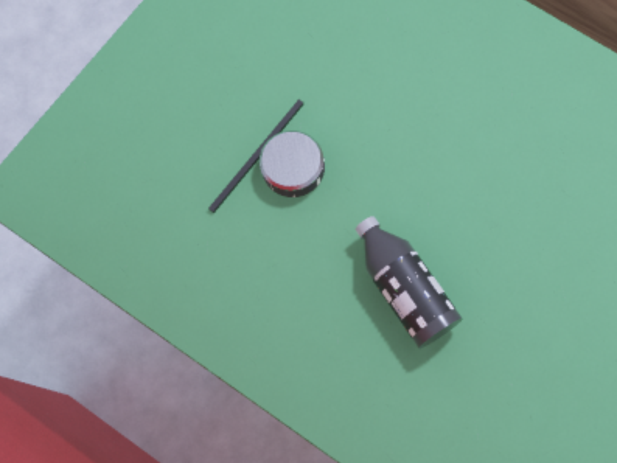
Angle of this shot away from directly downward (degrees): 19 deg
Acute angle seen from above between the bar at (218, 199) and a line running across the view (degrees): 53 deg
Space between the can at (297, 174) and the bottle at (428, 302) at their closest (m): 0.087 m
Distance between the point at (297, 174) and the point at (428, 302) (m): 0.245 m
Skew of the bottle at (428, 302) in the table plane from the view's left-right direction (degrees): 58 deg
